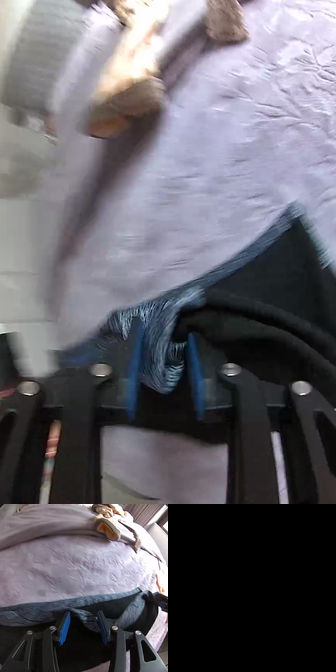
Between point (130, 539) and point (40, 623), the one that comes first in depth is point (40, 623).
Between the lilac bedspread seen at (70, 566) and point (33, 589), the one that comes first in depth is point (33, 589).
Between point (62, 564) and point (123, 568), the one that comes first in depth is point (62, 564).
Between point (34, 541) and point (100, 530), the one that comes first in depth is point (34, 541).
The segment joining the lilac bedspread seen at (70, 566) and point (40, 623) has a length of 15.1 cm.
